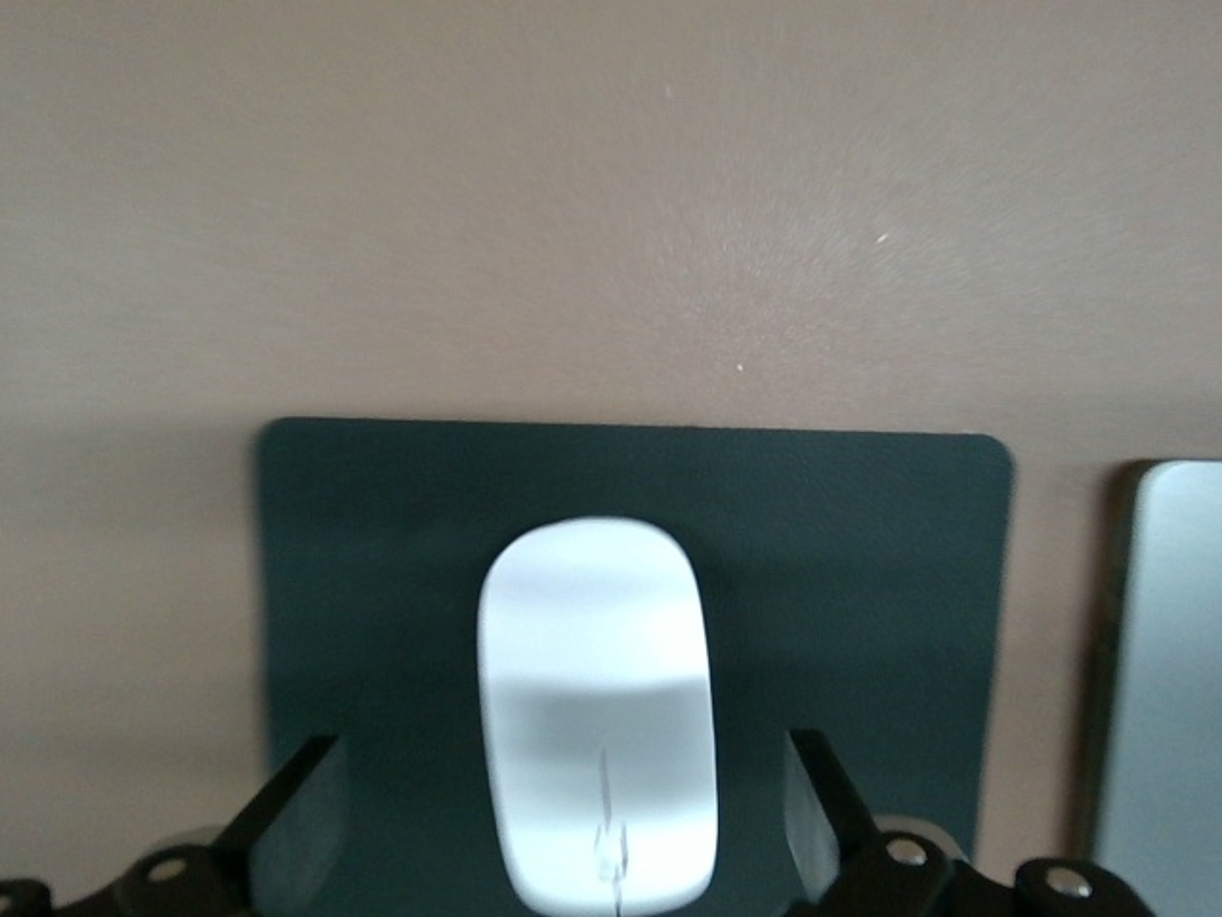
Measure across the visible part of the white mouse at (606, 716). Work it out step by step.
Real size ≈ 5.9 cm
Opposite edges: (484, 725), (711, 709)
Apparent size = √((711 - 484)² + (725 - 709)²) = 228 px
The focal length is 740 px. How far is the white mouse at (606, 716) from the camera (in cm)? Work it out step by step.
Depth = focal length × real size / apparent size = 740 × 5.9 / 228 = 19.1 cm
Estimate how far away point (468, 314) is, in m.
0.191
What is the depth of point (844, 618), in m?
0.203
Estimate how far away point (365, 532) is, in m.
0.199
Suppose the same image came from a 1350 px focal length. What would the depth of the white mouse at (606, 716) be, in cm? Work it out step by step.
Depth = focal length × real size / apparent size = 1350 × 5.9 / 228 = 34.9 cm
